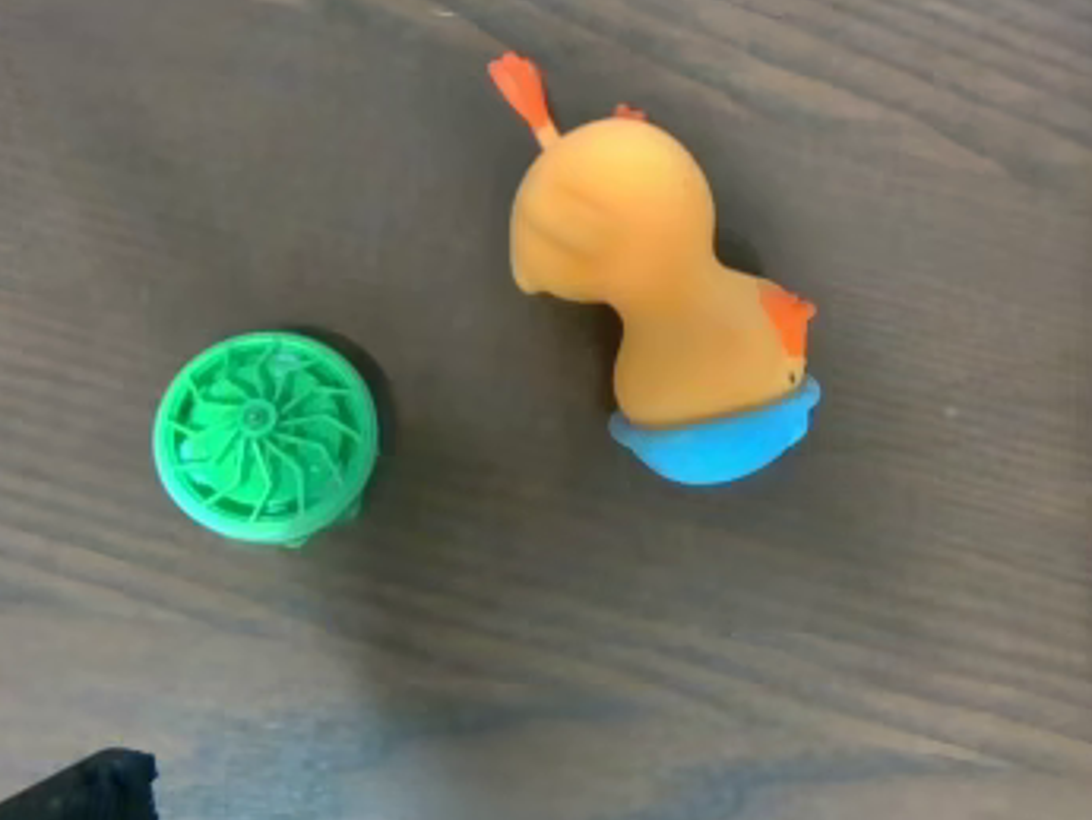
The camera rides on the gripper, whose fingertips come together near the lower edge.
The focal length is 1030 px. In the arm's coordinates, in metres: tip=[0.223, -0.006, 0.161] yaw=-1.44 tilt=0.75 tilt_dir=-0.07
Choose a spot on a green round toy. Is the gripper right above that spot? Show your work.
Green round toy: pixel (267, 410)
Where the gripper would land: (508, 760)
Error right in the image ≈ -0.062 m
Error up in the image ≈ 0.080 m
Image right, in the arm's axes = (cos(yaw), sin(yaw)) = (cos(-1.44), sin(-1.44)) = (0.130, -0.991)
Image up, in the arm's axes = (-sin(yaw), cos(yaw)) = (0.991, 0.130)
Move = error right × image right + error up × image up = -0.062 × (0.130, -0.991) + 0.080 × (0.991, 0.130) = (0.071, 0.072) m
Target = tip + move = (0.223, -0.006) + (0.071, 0.072) = (0.294, 0.066) m
Distance to move = √(0.071² + 0.072²) = 0.101 m
Lined up (within 0.02 m)? 0.101 ≥ 0.02, so no
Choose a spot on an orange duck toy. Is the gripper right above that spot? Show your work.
Orange duck toy: pixel (612, 216)
Where the gripper would land: (508, 760)
Error right in the image ≈ 0.017 m
Error up in the image ≈ 0.128 m
Image right, in the arm's axes = (cos(yaw), sin(yaw)) = (cos(-1.44), sin(-1.44)) = (0.130, -0.991)
Image up, in the arm's axes = (-sin(yaw), cos(yaw)) = (0.991, 0.130)
Move = error right × image right + error up × image up = 0.017 × (0.130, -0.991) + 0.128 × (0.991, 0.130) = (0.129, 0.000) m
Target = tip + move = (0.223, -0.006) + (0.129, 0.000) = (0.352, -0.006) m
Distance to move = √(0.129² + 0.000²) = 0.129 m
Lined up (within 0.02 m)? 0.129 ≥ 0.02, so no
